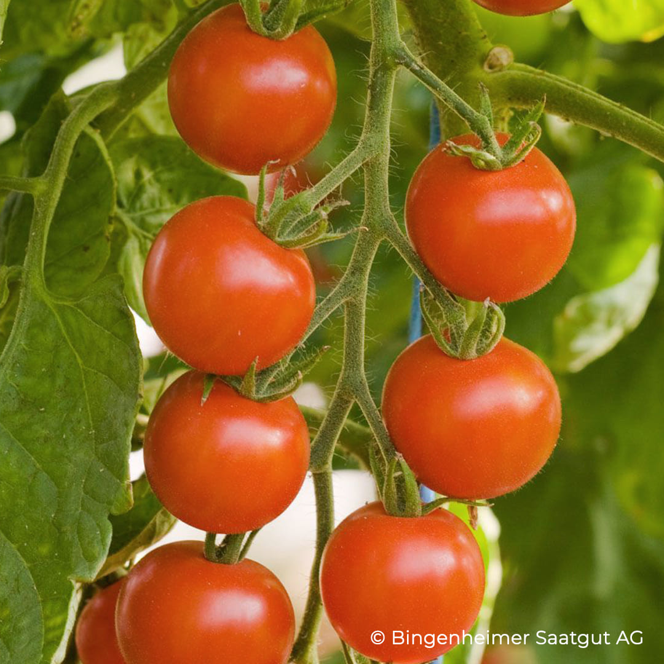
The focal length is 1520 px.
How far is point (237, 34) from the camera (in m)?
0.28
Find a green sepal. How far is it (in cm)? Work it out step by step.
Position in the image: (470, 331)
Endpoints: (422, 316), (500, 338)
Size in the image = sqrt((500 - 422)^2 + (338 - 316)^2) = 81 px
True size: about 1.5 cm
Depth = focal length * true size / size in the image = 1520 * 1.5 / 81 = 28.1 cm
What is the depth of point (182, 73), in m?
0.28
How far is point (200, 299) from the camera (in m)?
0.26
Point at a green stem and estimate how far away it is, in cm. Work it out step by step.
Position in the image: (59, 175)
Endpoints: (7, 342), (102, 83)
Size in the image = sqrt((102 - 7)^2 + (342 - 83)^2) = 276 px
True size: about 5.7 cm
Depth = focal length * true size / size in the image = 1520 * 5.7 / 276 = 31.4 cm
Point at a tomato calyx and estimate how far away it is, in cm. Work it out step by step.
Position in the image: (271, 378)
Endpoints: (203, 398), (328, 350)
Size in the image = sqrt((328 - 203)^2 + (398 - 350)^2) = 134 px
True size: about 2.4 cm
Depth = focal length * true size / size in the image = 1520 * 2.4 / 134 = 27.2 cm
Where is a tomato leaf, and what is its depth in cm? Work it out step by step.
Position in the image: (157, 197)
Endpoints: (126, 298), (180, 140)
Size in the image = sqrt((180 - 126)^2 + (298 - 140)^2) = 167 px
True size: about 4.2 cm
Depth = focal length * true size / size in the image = 1520 * 4.2 / 167 = 38.2 cm
